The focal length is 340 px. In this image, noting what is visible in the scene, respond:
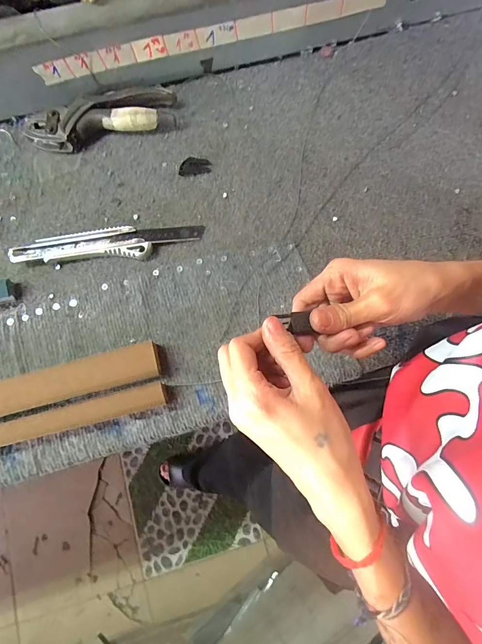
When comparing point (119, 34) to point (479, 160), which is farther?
point (479, 160)

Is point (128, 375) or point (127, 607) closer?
point (128, 375)

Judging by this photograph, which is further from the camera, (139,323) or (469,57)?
(469,57)

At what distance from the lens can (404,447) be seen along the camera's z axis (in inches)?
10.60

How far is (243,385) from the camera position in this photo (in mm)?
206

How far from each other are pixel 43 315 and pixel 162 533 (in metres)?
1.060

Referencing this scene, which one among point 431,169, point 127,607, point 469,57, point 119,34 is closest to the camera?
point 119,34

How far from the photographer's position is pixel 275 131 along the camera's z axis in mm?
415

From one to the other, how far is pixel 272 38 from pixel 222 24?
70 millimetres

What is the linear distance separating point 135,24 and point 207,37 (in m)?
0.084

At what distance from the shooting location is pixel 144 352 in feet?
1.086

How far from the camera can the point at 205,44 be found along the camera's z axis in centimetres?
40.2

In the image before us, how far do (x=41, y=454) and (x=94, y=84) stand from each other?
1.339 feet

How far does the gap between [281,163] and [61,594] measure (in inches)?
55.63

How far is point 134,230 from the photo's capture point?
14.65 inches

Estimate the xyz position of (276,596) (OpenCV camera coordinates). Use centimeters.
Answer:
(8.2, 63.2, 78.6)

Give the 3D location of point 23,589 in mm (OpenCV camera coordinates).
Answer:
(-687, 844, 1074)

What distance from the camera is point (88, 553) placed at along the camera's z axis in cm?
111.3

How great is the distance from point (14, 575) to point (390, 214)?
144.5cm

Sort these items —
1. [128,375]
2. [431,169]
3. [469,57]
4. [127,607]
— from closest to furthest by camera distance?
[128,375], [431,169], [469,57], [127,607]

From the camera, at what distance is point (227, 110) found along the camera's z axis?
0.425 m

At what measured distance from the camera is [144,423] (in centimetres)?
33.6

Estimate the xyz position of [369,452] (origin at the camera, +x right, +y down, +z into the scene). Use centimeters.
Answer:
(12.3, 12.5, 32.5)
